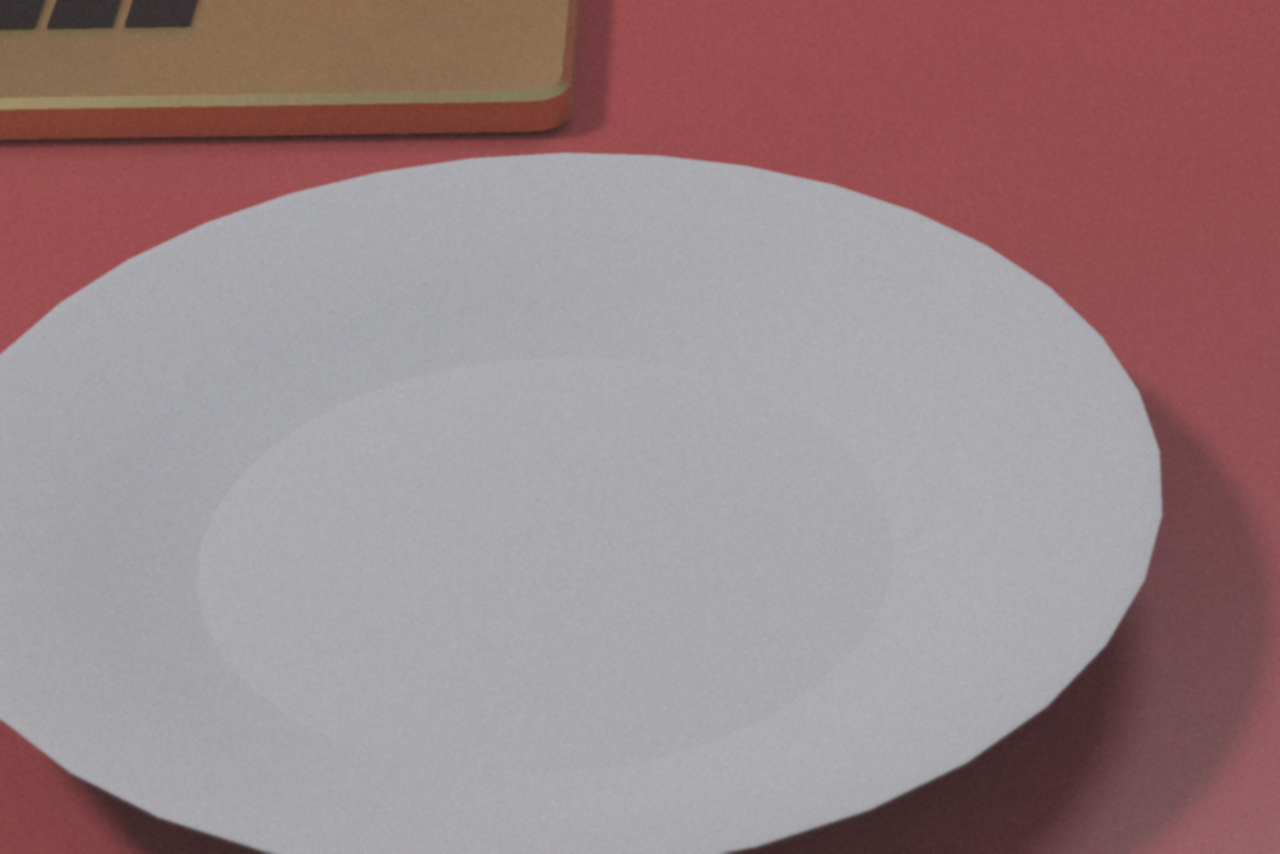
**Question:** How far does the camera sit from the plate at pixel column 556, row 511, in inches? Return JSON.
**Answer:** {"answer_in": 25.5}

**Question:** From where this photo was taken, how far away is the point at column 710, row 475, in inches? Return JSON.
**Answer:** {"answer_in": 25.8}

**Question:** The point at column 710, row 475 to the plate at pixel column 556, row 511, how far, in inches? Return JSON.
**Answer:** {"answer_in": 1.3}

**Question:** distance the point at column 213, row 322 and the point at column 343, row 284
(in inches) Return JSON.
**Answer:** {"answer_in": 1.2}

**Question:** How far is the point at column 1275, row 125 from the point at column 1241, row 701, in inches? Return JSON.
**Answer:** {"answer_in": 8.4}

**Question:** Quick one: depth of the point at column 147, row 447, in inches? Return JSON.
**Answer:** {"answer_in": 26.0}

